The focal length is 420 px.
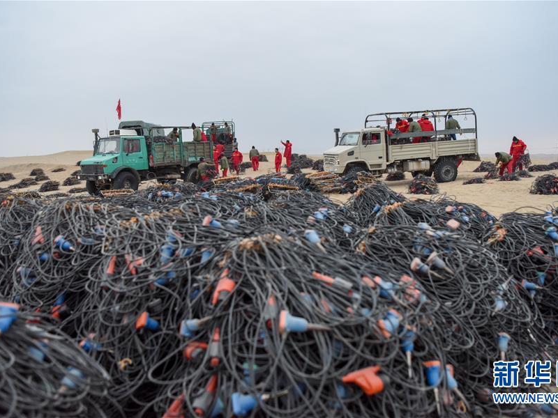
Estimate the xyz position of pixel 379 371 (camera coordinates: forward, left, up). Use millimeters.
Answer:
(2329, -564, -916)

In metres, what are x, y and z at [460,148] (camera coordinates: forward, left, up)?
(16.55, -7.27, 2.42)

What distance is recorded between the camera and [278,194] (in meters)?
7.35

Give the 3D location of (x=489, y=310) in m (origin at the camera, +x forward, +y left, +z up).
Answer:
(3.20, -1.63, -0.79)

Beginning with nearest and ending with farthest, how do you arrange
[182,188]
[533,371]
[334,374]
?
[334,374]
[533,371]
[182,188]

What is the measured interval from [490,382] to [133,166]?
1450 centimetres

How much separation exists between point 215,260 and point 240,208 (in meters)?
2.46

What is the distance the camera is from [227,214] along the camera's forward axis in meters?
5.00

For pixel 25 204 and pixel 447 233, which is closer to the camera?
pixel 447 233

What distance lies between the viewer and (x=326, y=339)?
92.1 inches

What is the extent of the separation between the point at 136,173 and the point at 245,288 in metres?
13.7

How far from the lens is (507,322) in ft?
11.0

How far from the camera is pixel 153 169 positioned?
53.8 ft

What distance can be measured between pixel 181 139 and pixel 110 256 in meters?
14.6

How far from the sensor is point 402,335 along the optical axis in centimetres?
244

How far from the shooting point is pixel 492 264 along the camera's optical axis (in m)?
3.70

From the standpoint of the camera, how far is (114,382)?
2759mm

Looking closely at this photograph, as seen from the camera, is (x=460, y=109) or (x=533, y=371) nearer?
(x=533, y=371)

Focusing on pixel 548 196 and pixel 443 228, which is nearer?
pixel 443 228

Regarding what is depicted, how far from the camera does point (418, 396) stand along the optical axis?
92.9 inches

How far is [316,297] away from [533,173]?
20596 mm

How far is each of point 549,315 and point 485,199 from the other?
28.3ft

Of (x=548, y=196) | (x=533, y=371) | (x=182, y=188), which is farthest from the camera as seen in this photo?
(x=548, y=196)
